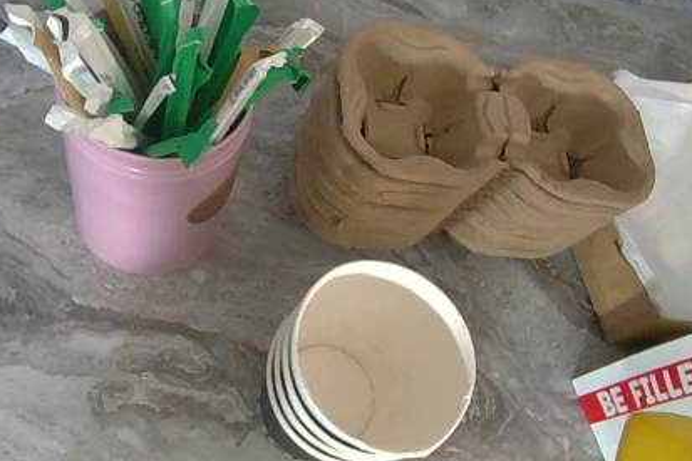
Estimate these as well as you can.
Starting at the brown pulp cup carrier in the picture, which horizontal direction leads away from the pink cup, left or right?
Right.
Where would you grab the pink cup, its right or left side, to pull it out toward the nearest side edge of the image?
Left.
